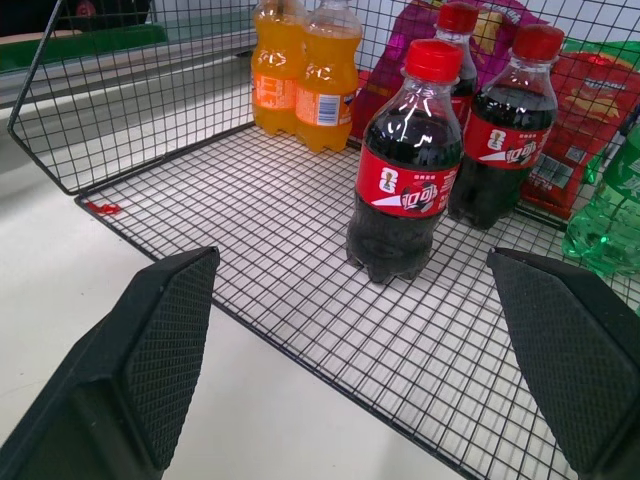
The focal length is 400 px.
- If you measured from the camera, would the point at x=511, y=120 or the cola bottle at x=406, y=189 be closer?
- the cola bottle at x=406, y=189
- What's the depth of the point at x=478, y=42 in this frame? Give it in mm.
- about 384 mm
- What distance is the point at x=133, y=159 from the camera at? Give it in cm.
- about 37.8 cm
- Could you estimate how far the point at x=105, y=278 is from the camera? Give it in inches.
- about 10.3 in
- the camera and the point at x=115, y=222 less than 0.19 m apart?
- no
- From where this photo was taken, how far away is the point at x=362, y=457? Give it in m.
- about 0.189 m
